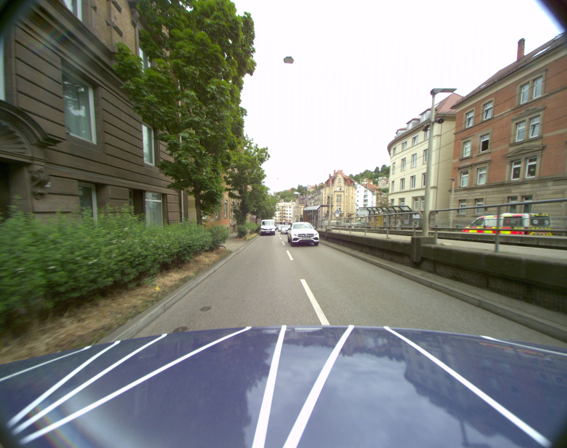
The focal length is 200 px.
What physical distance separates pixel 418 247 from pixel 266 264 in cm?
536

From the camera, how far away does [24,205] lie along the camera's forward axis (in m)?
4.59

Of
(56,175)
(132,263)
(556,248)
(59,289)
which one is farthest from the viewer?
(556,248)

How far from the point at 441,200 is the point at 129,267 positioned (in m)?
35.7

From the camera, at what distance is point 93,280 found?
2.69 m

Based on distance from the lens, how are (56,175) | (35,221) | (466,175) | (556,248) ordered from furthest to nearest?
(466,175) → (556,248) → (56,175) → (35,221)

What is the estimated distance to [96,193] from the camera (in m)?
6.74

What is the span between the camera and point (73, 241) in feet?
9.51

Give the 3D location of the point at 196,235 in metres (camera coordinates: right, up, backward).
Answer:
(-2.92, -0.31, -6.56)

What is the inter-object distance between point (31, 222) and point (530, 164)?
103 feet

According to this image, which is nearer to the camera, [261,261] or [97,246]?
[97,246]

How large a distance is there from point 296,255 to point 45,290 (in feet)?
28.0

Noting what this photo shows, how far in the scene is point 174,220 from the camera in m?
11.3

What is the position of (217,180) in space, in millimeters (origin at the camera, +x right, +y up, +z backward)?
(-2591, 1736, -7637)

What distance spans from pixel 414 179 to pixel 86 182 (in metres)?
38.4

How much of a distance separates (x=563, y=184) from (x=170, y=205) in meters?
28.7

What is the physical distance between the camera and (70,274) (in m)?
2.35

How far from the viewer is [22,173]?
4.55 metres

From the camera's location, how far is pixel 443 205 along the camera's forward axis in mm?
28547

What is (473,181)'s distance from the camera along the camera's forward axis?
22.7m

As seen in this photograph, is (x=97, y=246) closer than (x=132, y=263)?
Yes

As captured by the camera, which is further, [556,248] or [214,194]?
[556,248]

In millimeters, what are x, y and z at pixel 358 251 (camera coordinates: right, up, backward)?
(3487, -1185, -9426)
